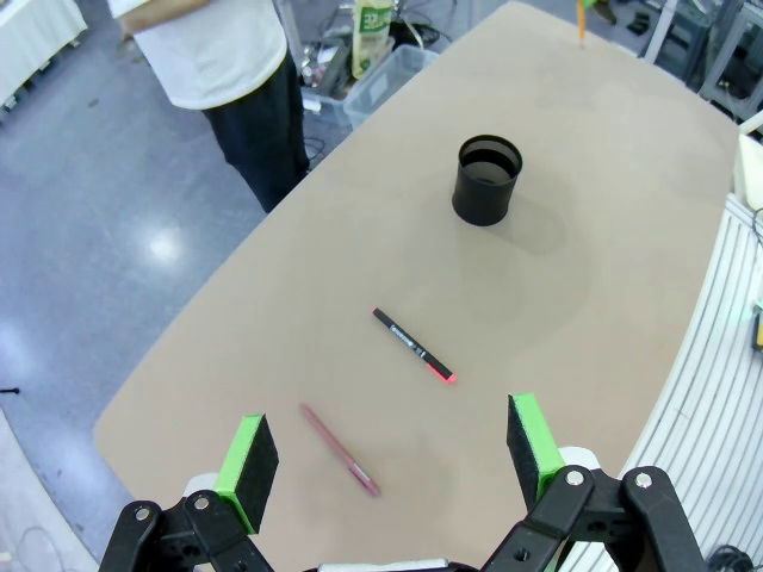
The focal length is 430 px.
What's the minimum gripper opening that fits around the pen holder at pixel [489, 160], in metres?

0.071 metres

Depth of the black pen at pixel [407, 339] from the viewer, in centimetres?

53.2 centimetres

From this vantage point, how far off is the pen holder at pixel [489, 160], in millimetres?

557 millimetres

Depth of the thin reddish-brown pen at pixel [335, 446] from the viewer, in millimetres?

492 millimetres

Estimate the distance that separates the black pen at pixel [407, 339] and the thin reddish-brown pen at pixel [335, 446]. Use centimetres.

15.7 centimetres

